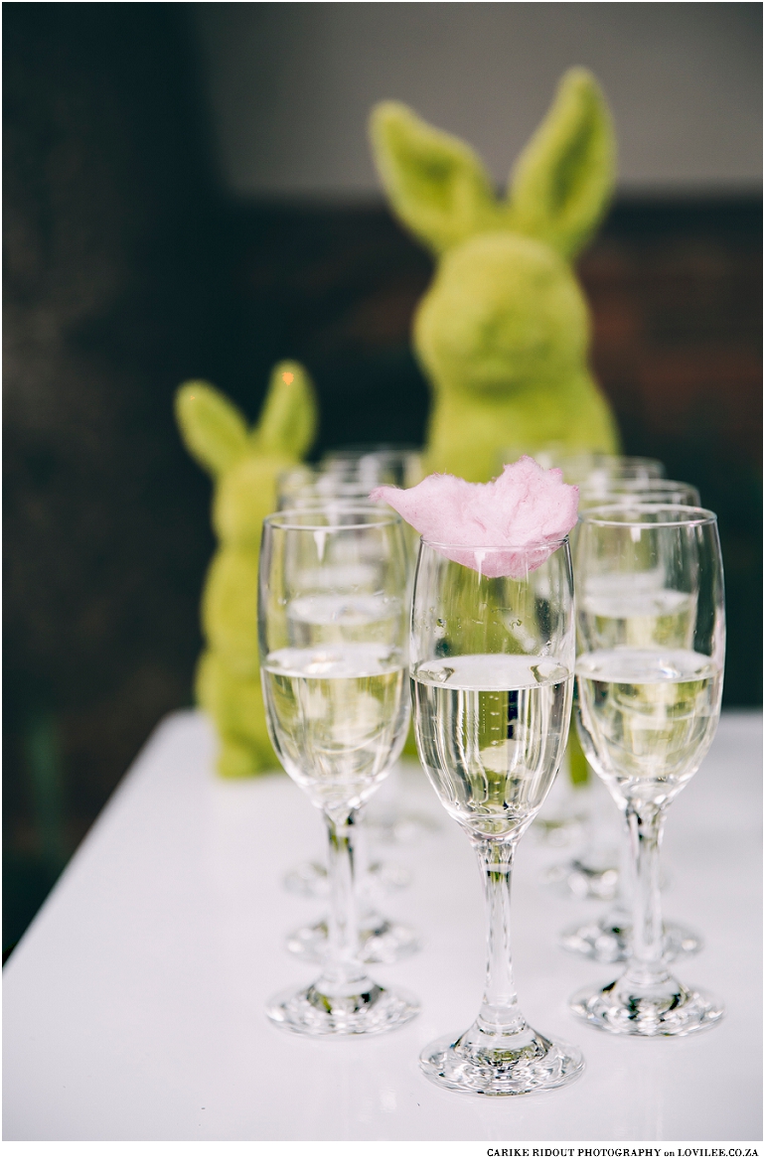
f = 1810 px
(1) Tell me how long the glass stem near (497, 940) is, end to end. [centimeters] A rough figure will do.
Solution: 7 cm
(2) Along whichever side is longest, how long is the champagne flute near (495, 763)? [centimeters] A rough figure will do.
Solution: 20 cm
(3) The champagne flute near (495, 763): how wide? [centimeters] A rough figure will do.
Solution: 5 cm
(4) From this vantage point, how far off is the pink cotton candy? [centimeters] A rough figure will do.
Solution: 65 cm
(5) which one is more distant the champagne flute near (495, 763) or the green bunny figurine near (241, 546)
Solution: the green bunny figurine
